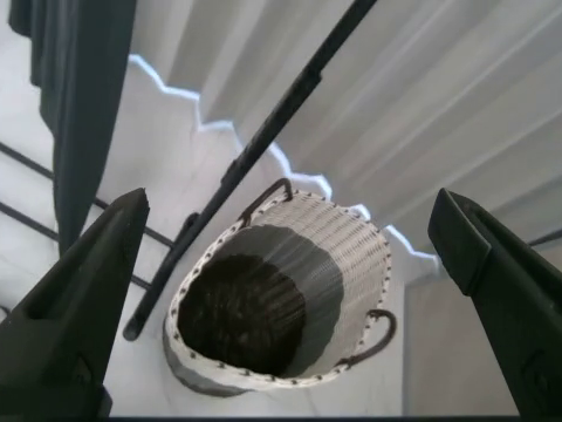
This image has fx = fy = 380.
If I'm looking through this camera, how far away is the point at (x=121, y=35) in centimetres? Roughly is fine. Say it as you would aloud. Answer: Thirty-eight centimetres.
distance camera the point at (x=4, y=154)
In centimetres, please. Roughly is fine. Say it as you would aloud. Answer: Ninety-five centimetres.
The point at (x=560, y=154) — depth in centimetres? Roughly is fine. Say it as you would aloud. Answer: One hundred fifteen centimetres.
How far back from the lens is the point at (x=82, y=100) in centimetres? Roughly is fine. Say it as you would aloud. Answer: Forty-three centimetres.
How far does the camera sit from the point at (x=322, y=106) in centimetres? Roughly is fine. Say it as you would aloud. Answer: One hundred twenty-five centimetres.
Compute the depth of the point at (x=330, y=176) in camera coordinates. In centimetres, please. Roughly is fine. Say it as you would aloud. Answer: One hundred forty-six centimetres.
